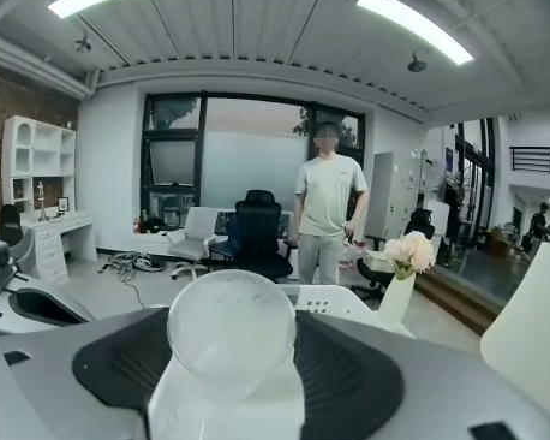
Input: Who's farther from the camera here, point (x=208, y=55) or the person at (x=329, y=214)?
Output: point (x=208, y=55)
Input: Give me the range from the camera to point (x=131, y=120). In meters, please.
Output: 1.87 meters
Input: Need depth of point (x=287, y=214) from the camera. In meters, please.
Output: 2.75 meters
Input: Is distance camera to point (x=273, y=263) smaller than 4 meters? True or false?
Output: true
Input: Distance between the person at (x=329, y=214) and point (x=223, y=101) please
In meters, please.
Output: 2.35 meters
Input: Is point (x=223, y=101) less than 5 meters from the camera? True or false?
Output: true
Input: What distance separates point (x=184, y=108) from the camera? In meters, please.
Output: 2.32 meters
